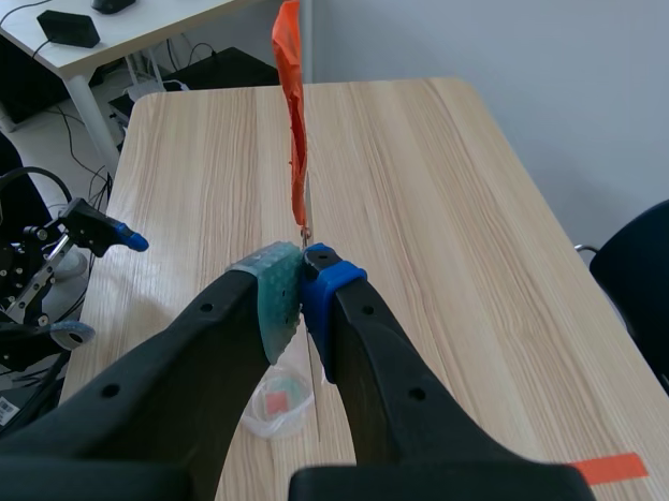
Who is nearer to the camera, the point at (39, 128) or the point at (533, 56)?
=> the point at (533, 56)
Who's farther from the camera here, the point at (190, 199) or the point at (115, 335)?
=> the point at (190, 199)
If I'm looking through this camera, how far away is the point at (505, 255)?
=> 52.8 cm
